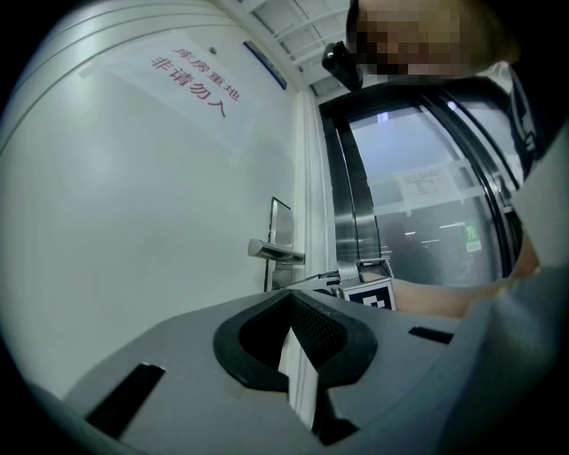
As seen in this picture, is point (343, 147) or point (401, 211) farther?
point (343, 147)

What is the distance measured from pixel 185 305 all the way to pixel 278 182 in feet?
0.981

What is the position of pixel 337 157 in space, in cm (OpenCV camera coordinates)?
(32.2, -43.1, 75.4)

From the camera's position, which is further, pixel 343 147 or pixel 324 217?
pixel 343 147

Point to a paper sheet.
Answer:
(426, 186)

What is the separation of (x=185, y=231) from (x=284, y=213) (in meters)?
0.210

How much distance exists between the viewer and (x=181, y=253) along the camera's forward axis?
132mm

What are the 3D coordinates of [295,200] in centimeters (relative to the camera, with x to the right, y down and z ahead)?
(2.7, -7.2, 36.6)

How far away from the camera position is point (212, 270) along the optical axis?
16.0 cm

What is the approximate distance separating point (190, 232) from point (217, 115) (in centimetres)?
21.2

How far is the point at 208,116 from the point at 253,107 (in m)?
0.167

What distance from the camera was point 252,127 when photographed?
0.264 meters

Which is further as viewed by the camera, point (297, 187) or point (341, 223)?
point (341, 223)

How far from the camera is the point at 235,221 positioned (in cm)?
20.4

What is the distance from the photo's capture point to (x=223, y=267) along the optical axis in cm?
17.5

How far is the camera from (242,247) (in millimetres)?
208

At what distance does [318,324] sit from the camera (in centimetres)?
7.1

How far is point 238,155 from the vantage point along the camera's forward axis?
8.82 inches
